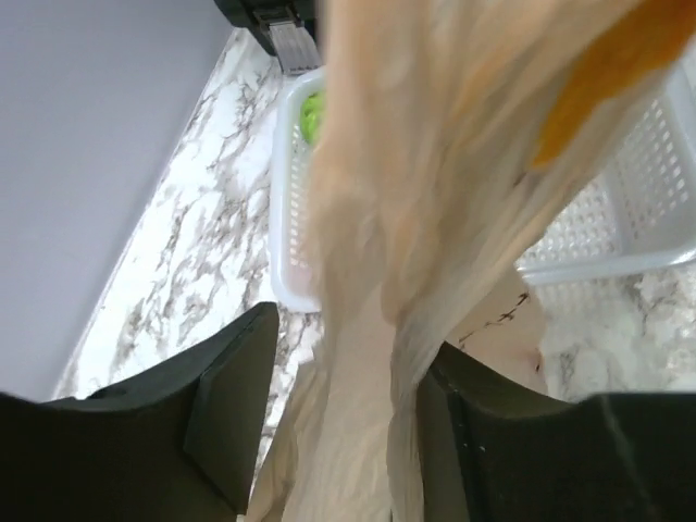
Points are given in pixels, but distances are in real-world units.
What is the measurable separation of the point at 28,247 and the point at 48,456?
0.618 metres

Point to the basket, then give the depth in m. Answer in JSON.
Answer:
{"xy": [293, 216], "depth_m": 0.421}

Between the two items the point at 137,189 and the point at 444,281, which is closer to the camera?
the point at 444,281

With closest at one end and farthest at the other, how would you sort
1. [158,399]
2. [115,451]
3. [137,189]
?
1. [115,451]
2. [158,399]
3. [137,189]

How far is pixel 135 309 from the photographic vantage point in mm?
585

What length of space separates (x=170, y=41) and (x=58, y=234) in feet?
1.050

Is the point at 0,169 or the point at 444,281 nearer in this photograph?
the point at 444,281

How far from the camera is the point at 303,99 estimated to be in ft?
1.487

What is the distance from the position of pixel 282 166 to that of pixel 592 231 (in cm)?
30.5

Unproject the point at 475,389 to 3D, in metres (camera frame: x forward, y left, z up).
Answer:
(0.079, -0.023, -0.023)

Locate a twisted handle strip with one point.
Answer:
(359, 359)

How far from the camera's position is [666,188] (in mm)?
327

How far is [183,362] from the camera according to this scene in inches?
3.55

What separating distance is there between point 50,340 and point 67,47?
38.0 cm

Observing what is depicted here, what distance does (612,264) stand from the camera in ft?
0.964

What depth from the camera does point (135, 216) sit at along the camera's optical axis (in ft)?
2.097

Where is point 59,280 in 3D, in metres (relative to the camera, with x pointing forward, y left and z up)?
(0.568, 0.393, -0.019)

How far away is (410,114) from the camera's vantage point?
10.1 cm

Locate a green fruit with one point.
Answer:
[313, 113]

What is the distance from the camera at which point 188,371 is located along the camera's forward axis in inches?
3.39
